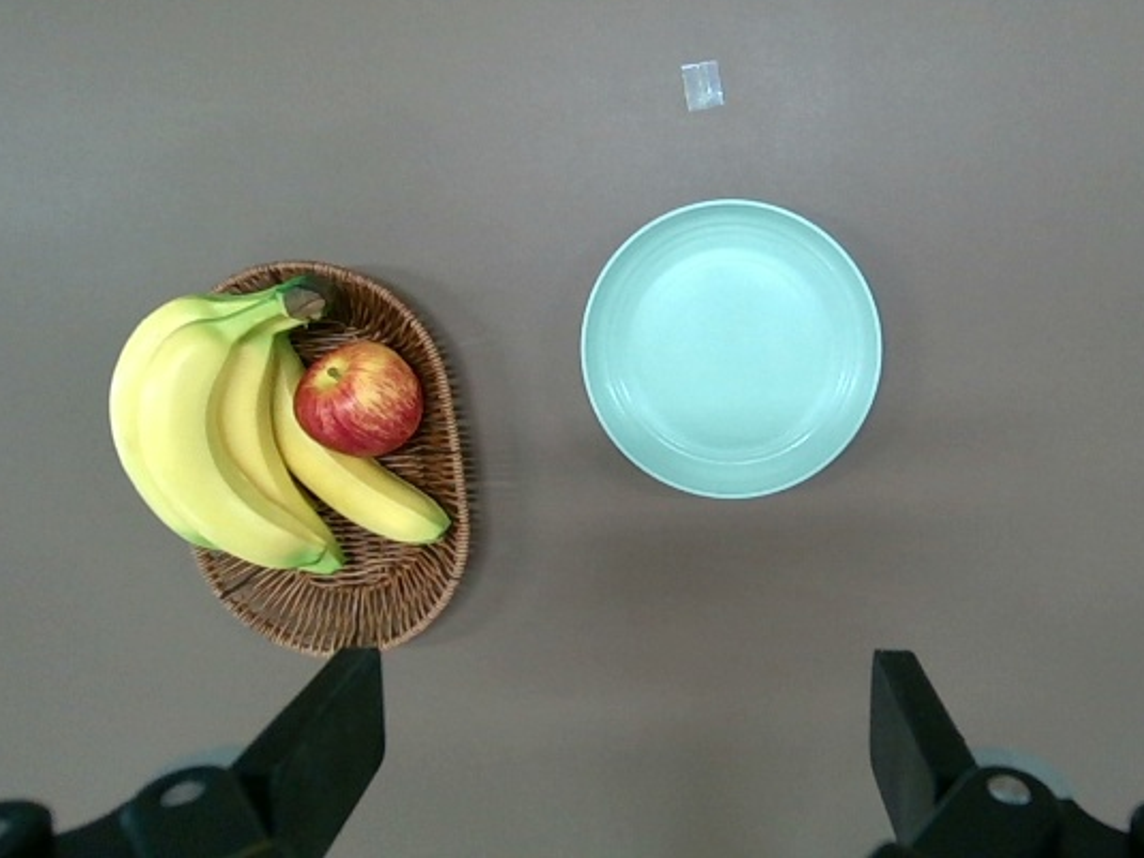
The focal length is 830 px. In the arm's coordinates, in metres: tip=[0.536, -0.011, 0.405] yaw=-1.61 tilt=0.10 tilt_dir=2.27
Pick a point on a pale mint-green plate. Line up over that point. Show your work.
Pale mint-green plate: pixel (730, 332)
Going straight down, the gripper lands at: (713, 351)
Gap right in the image ≈ 0.012 m
Gap up in the image ≈ 0.012 m
Image right, in the arm's axes = (cos(yaw), sin(yaw)) = (cos(-1.61), sin(-1.61)) = (-0.039, -0.999)
Image up, in the arm's axes = (-sin(yaw), cos(yaw)) = (0.999, -0.039)
Move = gap right * image right + gap up * image up = 0.012 * (-0.039, -0.999) + 0.012 * (0.999, -0.039) = (0.012, -0.012) m
Target = tip + move = (0.536, -0.011) + (0.012, -0.012) = (0.548, -0.023) m
Distance to move = sqrt(0.012^2 + (-0.012)^2) = 0.017 m
Lined up before the move (within 0.02 m)? 0.017 < 0.02, so yes
